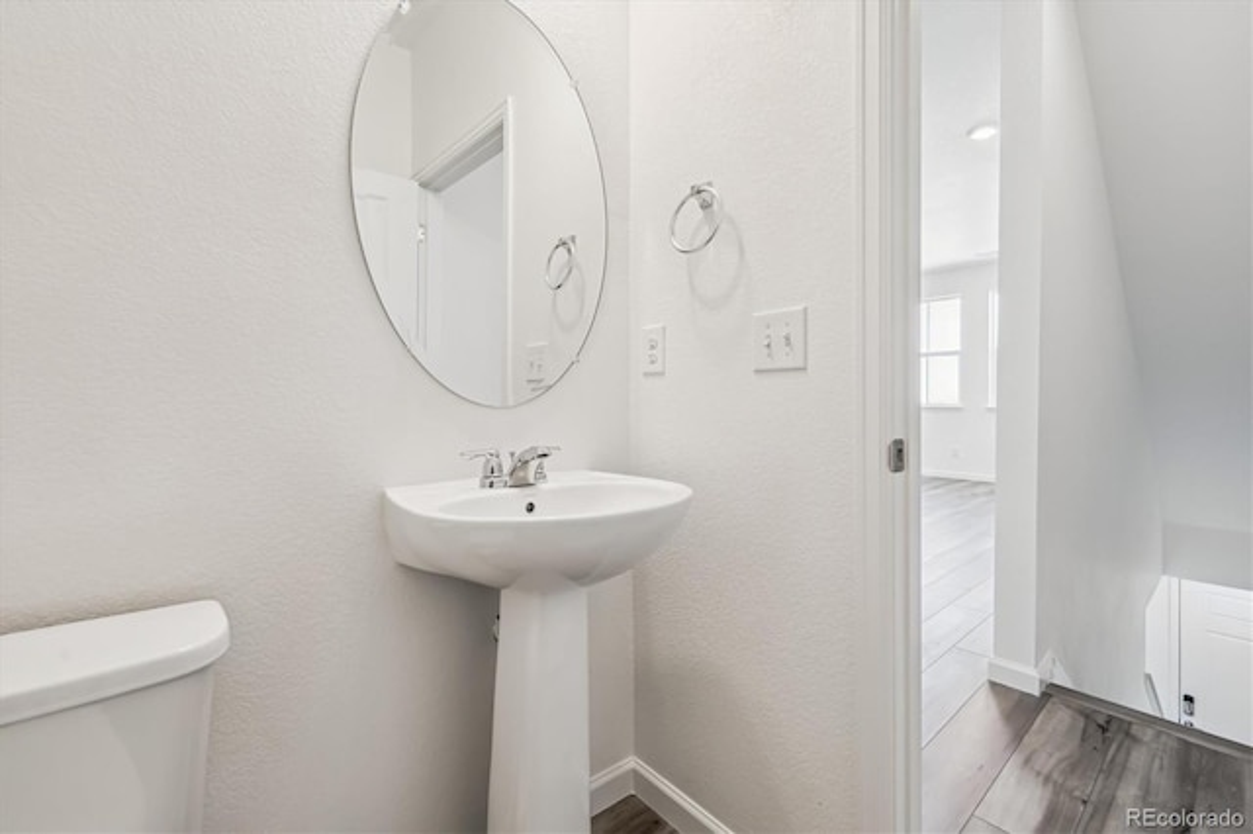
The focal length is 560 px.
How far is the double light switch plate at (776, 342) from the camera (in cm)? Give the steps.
Opposite edges: (780, 308), (780, 371)
True size ≈ 12.3 cm
Size in pixels = 371 - 308 = 63 px
Distance from the camera = focal length · true size / size in pixels = 560 · 12.3 / 63 = 109.3 cm
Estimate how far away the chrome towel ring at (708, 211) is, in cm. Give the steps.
Opposite edges: (717, 190), (673, 249)
True size ≈ 16.1 cm
Size in pixels = √((717 - 673)² + (249 - 190)²) = 74 px
Distance from the camera = focal length · true size / size in pixels = 560 · 16.1 / 74 = 121.8 cm
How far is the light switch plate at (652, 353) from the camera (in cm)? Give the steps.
Opposite edges: (654, 325), (653, 375)
True size ≈ 12.4 cm
Size in pixels = √((654 - 653)² + (375 - 325)²) = 50 px
Distance from the camera = focal length · true size / size in pixels = 560 · 12.4 / 50 = 138.9 cm
